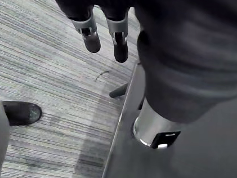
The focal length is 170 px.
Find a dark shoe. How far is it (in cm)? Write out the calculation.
Pixel: (21, 113)
Edges: (21, 101), (21, 125)
Size in the image = 125 - 101 = 24 px
Actual size ≈ 6.5 cm
Distance = focal length · actual size / size in the image = 170 · 6.5 / 24 = 46.0 cm
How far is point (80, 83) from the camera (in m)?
0.589
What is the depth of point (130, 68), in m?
0.693
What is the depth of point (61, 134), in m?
0.540
